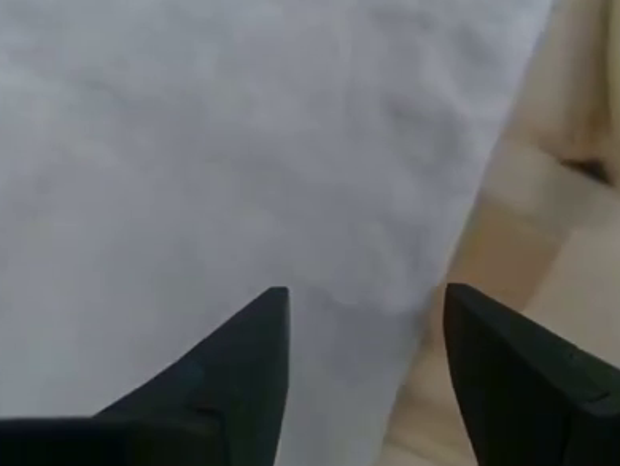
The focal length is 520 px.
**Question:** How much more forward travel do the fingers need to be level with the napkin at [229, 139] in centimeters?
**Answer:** 2.0cm

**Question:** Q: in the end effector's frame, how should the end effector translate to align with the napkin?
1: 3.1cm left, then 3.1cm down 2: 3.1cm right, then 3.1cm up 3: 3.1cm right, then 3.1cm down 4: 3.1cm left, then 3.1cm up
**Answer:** 4

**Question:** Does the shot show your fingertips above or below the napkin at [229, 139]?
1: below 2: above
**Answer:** 1

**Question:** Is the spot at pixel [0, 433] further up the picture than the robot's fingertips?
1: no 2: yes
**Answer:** 1

